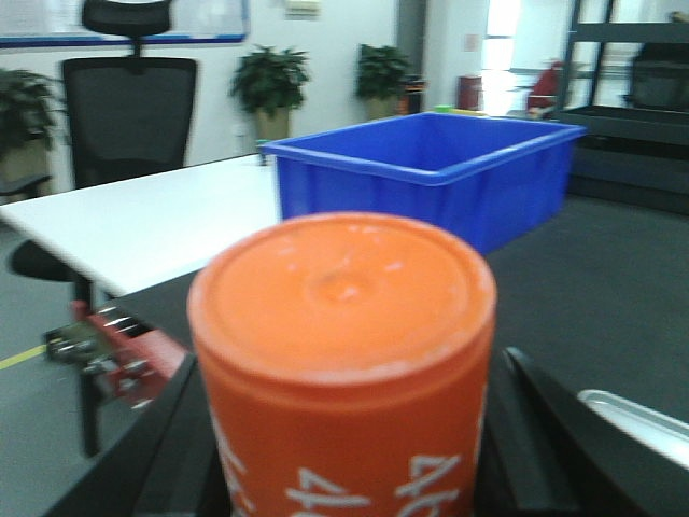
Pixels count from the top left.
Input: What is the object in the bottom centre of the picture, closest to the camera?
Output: An orange cylinder with white markings
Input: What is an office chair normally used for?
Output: It is used for sitting on, usually at a desk.
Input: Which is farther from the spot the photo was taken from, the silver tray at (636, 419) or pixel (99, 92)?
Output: Pixel (99, 92).
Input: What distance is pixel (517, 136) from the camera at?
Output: Roughly 105.9 centimetres.
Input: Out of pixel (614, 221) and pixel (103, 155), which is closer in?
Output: Pixel (614, 221).
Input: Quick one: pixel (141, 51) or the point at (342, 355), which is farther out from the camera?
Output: Pixel (141, 51).
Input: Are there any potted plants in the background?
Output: Yes, there are leafy potted plants by the wall.
